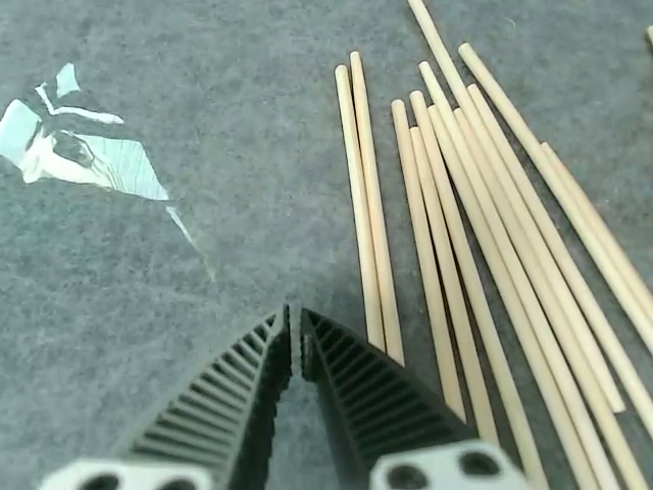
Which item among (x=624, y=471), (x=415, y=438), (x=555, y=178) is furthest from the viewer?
(x=555, y=178)

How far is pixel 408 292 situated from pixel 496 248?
3.7cm

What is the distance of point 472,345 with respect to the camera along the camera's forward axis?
162mm

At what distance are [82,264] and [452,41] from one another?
0.186 metres

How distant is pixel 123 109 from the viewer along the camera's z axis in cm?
19.7

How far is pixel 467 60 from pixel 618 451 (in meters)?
0.163

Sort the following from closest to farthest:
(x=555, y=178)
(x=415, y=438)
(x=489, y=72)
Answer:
(x=415, y=438), (x=555, y=178), (x=489, y=72)

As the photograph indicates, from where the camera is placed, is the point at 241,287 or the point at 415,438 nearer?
the point at 415,438

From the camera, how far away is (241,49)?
20.9cm

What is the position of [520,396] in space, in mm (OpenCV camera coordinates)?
(68, 52, 161)

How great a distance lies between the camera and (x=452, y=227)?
177 millimetres

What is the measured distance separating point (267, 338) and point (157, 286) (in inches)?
2.98

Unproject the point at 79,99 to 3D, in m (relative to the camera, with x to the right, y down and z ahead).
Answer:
(-0.105, -0.063, 0.198)

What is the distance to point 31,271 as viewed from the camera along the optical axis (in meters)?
0.173

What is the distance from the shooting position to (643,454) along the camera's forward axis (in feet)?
0.510

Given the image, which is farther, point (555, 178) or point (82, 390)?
point (555, 178)

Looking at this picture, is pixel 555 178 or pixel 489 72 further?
pixel 489 72

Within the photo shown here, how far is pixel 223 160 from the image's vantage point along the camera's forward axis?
0.190 metres

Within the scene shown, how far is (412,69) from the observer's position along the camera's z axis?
0.682ft

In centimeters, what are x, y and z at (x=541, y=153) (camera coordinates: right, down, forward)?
(8.8, -3.8, 18.8)

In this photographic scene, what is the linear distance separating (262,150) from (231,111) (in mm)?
24

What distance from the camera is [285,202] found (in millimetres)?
184

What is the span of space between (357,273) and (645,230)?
0.116 meters
